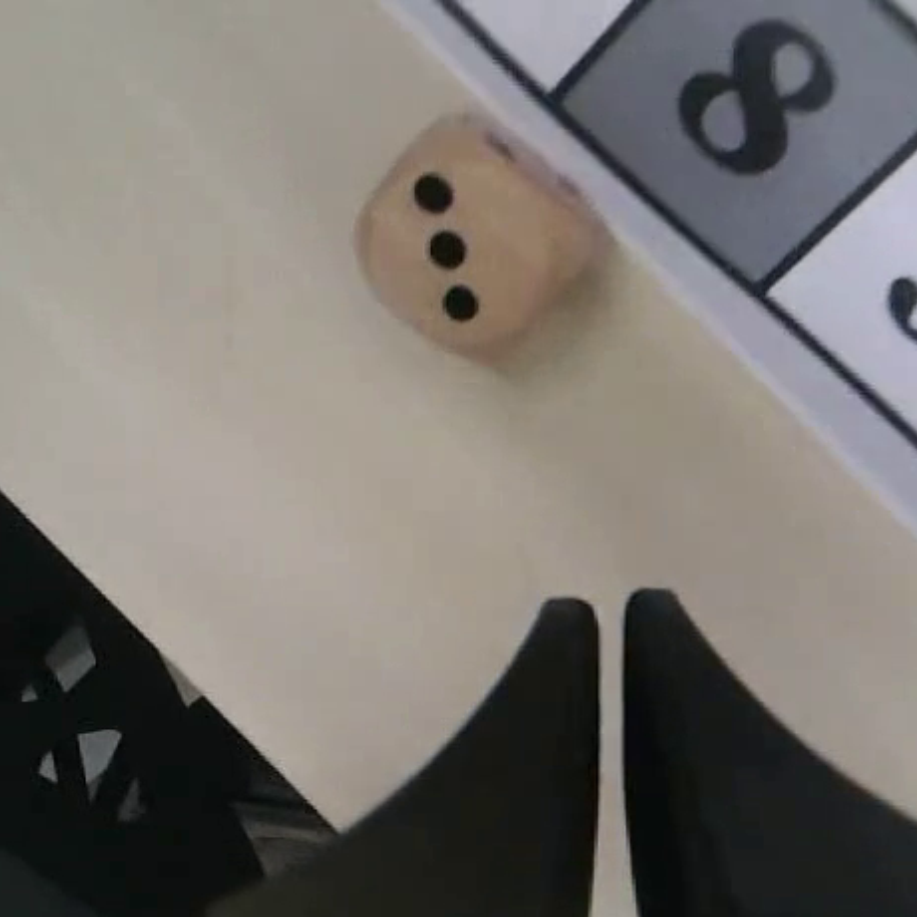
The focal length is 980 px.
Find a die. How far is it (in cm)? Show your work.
Pixel: (473, 238)
Endpoints: (388, 176), (552, 302)
Apparent size = √((552 − 388)² + (302 − 176)²) = 207 px
Actual size ≈ 3.0 cm
Depth = focal length × actual size ÷ apparent size = 980 × 3.0 ÷ 207 = 14.2 cm
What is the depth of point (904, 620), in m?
0.180
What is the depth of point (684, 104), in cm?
15.9
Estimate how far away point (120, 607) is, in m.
0.199
